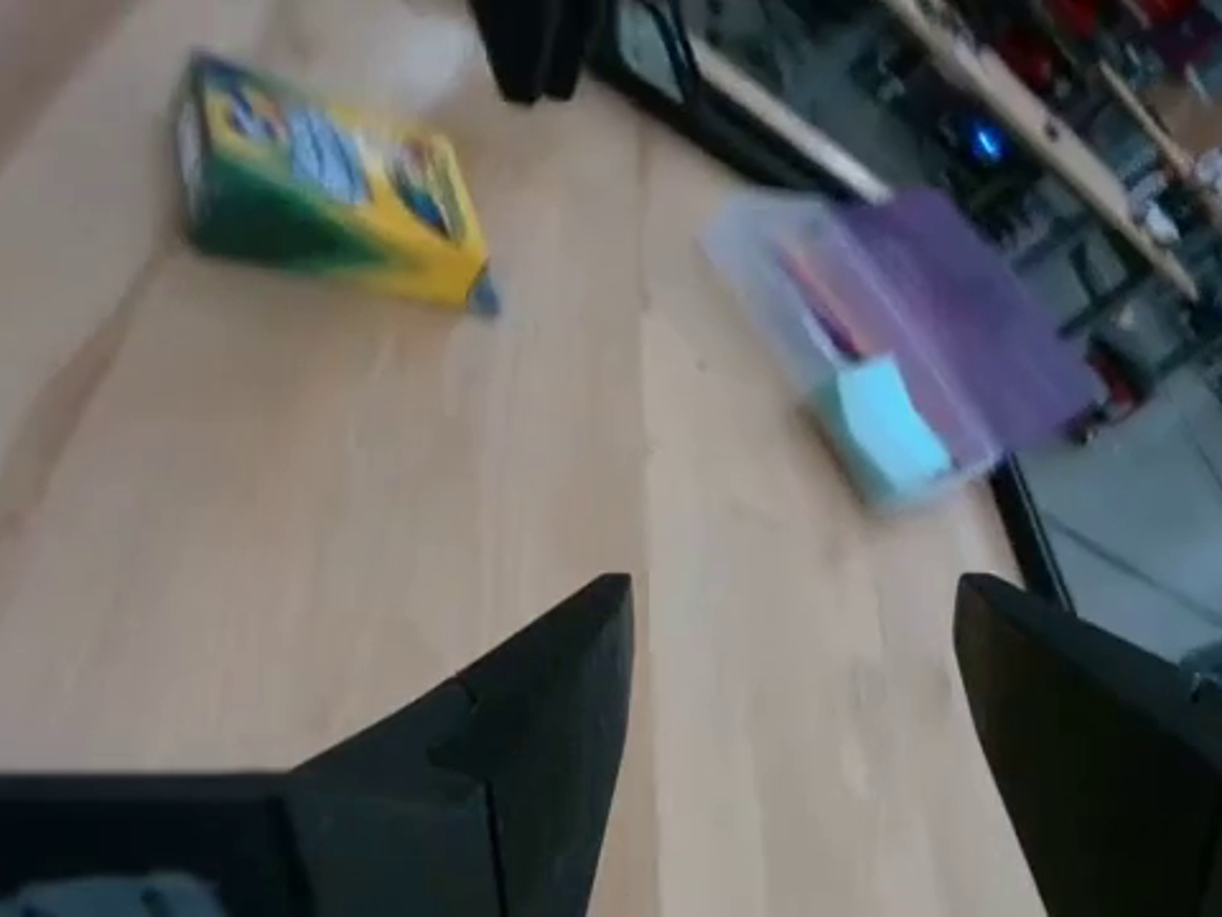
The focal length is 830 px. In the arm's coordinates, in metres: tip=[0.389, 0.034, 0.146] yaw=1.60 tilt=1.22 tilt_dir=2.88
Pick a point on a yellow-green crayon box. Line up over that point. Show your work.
Yellow-green crayon box: pixel (322, 187)
Going straight down, the gripper lands at: (359, 897)
Gap right in the image ≈ -0.088 m
Gap up in the image ≈ 0.202 m
Image right, in the arm's axes = (cos(yaw), sin(yaw)) = (cos(1.60), sin(1.60)) = (-0.029, 1.000)
Image up, in the arm's axes = (-sin(yaw), cos(yaw)) = (-1.000, -0.029)
Move = gap right · image right + gap up · image up = -0.088 · (-0.029, 1.000) + 0.202 · (-1.000, -0.029) = (-0.199, -0.094) m
Target = tip + move = (0.389, 0.034) + (-0.199, -0.094) = (0.190, -0.060) m
Distance to move = √((-0.199)² + (-0.094)²) = 0.220 m
Lined up before moving (within 0.02 m)? 0.220 ≥ 0.02, so no
